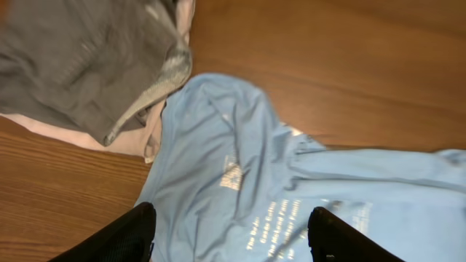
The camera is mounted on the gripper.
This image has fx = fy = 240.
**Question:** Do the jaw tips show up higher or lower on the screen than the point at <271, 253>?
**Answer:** Higher

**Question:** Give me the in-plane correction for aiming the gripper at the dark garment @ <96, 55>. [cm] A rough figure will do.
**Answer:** Left by 20 centimetres and up by 2 centimetres

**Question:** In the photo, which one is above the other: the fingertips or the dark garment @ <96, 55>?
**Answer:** The dark garment @ <96, 55>

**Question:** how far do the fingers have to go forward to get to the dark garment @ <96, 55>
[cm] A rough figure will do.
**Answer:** 28 centimetres

